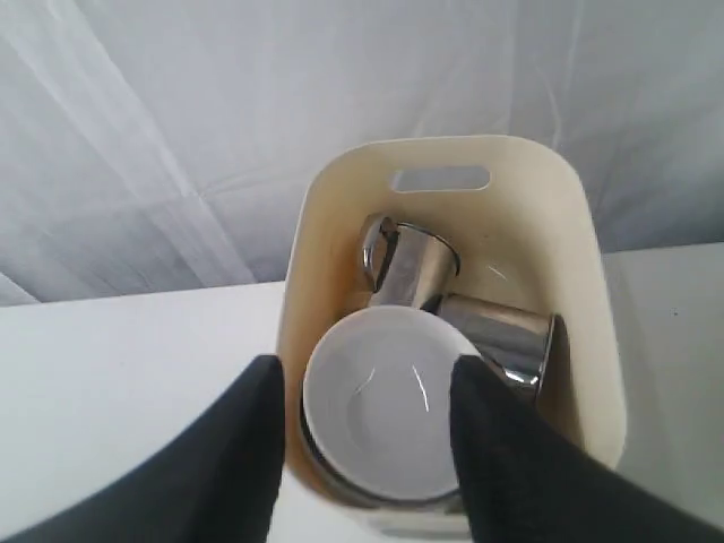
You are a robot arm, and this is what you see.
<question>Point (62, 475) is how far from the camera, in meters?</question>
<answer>Roughly 0.440 m from the viewpoint.</answer>
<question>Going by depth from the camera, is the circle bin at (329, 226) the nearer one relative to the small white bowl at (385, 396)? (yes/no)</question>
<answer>no</answer>
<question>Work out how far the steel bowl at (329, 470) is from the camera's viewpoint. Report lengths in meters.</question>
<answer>I'd estimate 0.288 m.</answer>
